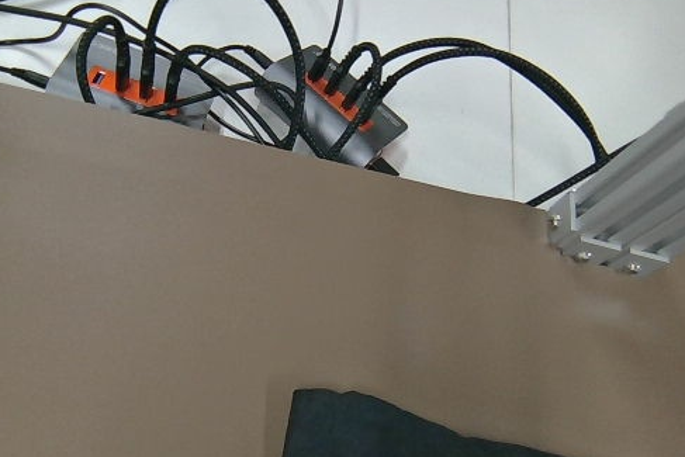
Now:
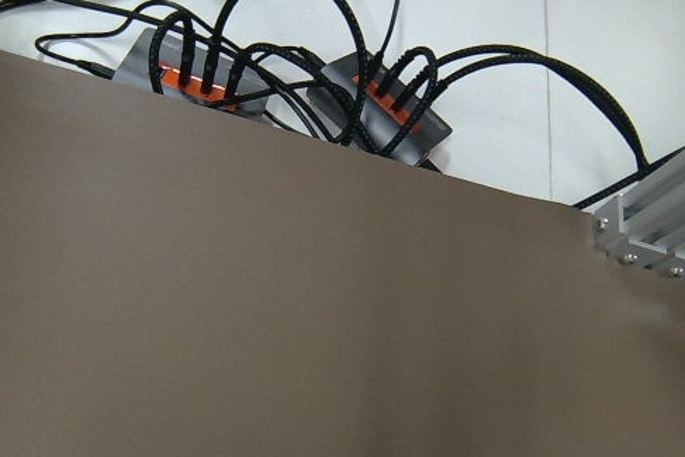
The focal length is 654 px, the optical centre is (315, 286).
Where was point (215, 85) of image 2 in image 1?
[155, 88]
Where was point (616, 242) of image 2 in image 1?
[569, 240]
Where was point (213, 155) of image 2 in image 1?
[145, 165]
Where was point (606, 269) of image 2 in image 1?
[560, 267]
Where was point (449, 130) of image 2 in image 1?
[404, 125]
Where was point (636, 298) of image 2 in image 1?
[592, 296]
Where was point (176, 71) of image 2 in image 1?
[113, 75]
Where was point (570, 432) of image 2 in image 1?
[522, 439]
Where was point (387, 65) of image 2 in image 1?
[337, 60]
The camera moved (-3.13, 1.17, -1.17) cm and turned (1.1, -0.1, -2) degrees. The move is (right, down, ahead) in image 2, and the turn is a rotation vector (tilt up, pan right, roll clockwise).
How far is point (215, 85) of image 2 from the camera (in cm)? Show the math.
In image 1: (155, 88)
Lens distortion: small
Corrected for the turn = (155, 88) rotated by (-1.1, 0.1, 2) degrees = (164, 96)
Disparity in x = 164 - 215 = -51 px
Pixels from centre = 164 - 315 = -151 px
Depth = (focal length × move right - pixels from centre × move ahead) / disparity = (654 × (-3.13) - (-151) × (-1.17)) / (-51) = (-2047.02 - 176.67) / (-51) = -2223.69 / (-51) = 43.6 cm
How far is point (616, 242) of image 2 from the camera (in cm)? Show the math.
In image 1: (569, 240)
Lens distortion: small
Corrected for the turn = (569, 240) rotated by (-1.1, 0.1, 2) degrees = (571, 261)
Disparity in x = 571 - 616 = -45 px
Pixels from centre = 571 - 315 = 256 px
Depth = (focal length × move right - pixels from centre × move ahead) / disparity = (654 × (-3.13) - 256 × (-1.17)) / (-45) = (-2047.02 - (-299.52)) / (-45) = -1747.5 / (-45) = 38.8 cm
